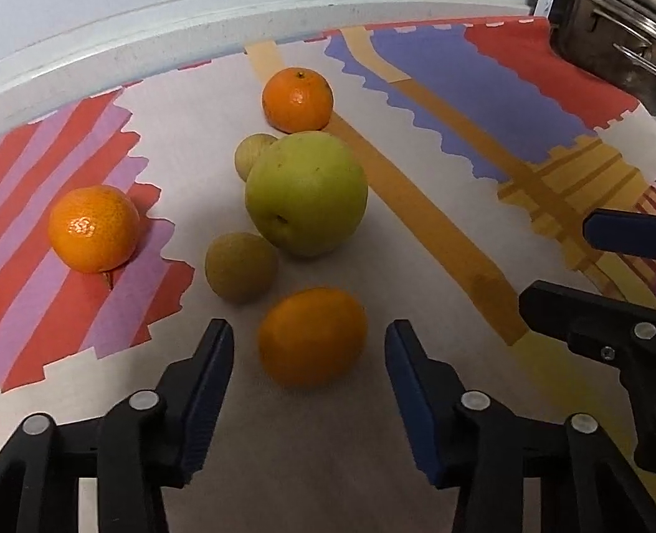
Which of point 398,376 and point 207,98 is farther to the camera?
point 207,98

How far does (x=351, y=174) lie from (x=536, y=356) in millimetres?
110

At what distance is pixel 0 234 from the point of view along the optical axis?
151mm

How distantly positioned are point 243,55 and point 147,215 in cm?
15.9

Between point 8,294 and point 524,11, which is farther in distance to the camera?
point 524,11

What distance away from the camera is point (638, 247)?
12.2 centimetres

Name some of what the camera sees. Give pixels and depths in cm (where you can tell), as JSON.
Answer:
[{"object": "brown kiwi", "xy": [240, 266], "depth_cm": 13.6}, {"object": "small brown fruit", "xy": [255, 157]}, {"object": "big green pear", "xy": [306, 202], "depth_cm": 13.5}]

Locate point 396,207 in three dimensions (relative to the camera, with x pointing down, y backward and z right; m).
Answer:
(-0.029, -0.186, 0.034)

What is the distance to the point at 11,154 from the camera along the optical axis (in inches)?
7.14

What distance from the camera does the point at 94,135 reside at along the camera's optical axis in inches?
7.85

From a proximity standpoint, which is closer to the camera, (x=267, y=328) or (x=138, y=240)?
(x=267, y=328)

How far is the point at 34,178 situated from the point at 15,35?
0.108 meters

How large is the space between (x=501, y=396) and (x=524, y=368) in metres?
0.018

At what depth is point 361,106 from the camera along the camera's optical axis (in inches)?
9.40

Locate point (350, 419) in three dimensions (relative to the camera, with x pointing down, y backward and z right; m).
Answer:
(0.053, -0.126, 0.008)

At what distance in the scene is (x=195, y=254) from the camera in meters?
0.159

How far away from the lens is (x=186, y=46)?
228mm

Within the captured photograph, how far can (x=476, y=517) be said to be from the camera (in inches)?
1.97
